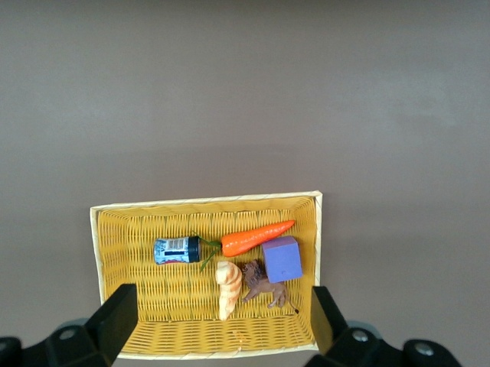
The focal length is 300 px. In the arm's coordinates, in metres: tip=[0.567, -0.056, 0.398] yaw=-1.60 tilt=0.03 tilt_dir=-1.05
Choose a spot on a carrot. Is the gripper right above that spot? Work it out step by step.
Carrot: at (235, 244)
Where the gripper would land: (233, 200)
Error right in the image: about 0.002 m
Error up in the image: about -0.084 m
Image right, in the arm's axes = (cos(yaw), sin(yaw)) = (cos(-1.60), sin(-1.60)) = (-0.029, -1.000)
Image up, in the arm's axes = (-sin(yaw), cos(yaw)) = (1.000, -0.029)
Move = error right * image right + error up * image up = 0.002 * (-0.029, -1.000) + (-0.084) * (1.000, -0.029) = (-0.084, 0.000) m
Goal = tip + move = (0.567, -0.056) + (-0.084, 0.000) = (0.483, -0.056) m
Length of the move = sqrt((-0.084)^2 + 0.000^2) = 0.084 m
Lined up (within 0.02 m)? 0.084 >= 0.02, so no
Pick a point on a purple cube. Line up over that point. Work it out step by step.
Purple cube: at (281, 251)
Where the gripper would land: (233, 200)
Error right in the image: about 0.082 m
Error up in the image: about -0.092 m
Image right, in the arm's axes = (cos(yaw), sin(yaw)) = (cos(-1.60), sin(-1.60)) = (-0.029, -1.000)
Image up, in the arm's axes = (-sin(yaw), cos(yaw)) = (1.000, -0.029)
Move = error right * image right + error up * image up = 0.082 * (-0.029, -1.000) + (-0.092) * (1.000, -0.029) = (-0.094, -0.079) m
Goal = tip + move = (0.567, -0.056) + (-0.094, -0.079) = (0.473, -0.135) m
Length of the move = sqrt((-0.094)^2 + (-0.079)^2) = 0.123 m
Lined up before moving (within 0.02 m)? 0.123 >= 0.02, so no
